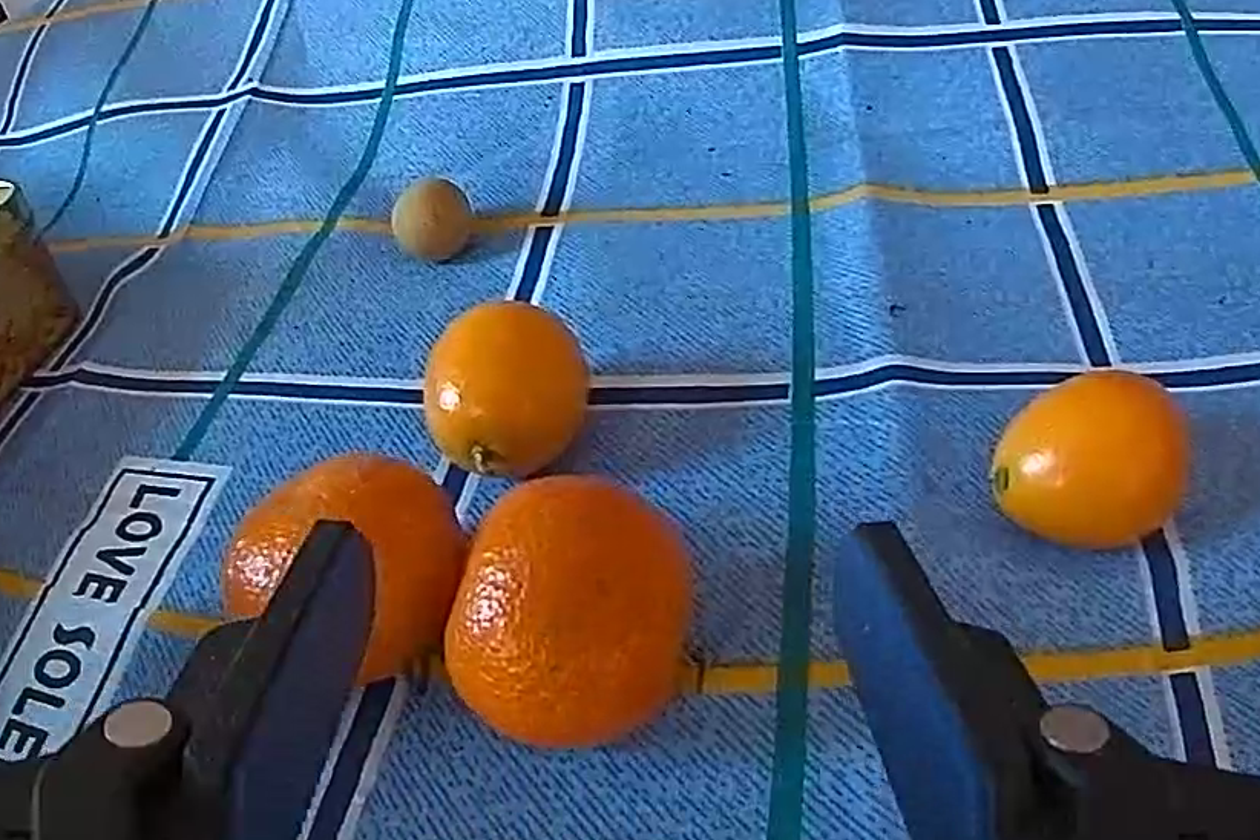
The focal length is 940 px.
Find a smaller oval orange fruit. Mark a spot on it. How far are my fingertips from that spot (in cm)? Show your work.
Where the fingertips would meet: pixel (606, 554), depth: about 12.9 cm
Smaller oval orange fruit: pixel (506, 371), depth: about 19.8 cm
Forward = object depth - fingertip depth = 19.8 - 12.9 = 6.9 cm
Right of the fingertips: about -2.0 cm
Down from the fingertips: about -2.0 cm
Total distance = sqrt(forward^2 + right^2 + down^2) = sqrt(6.9^2 + (-2.0)^2 + (-2.0)^2) = 7.5 cm
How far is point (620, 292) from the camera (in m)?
0.259
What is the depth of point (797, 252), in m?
0.261
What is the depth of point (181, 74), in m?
0.393
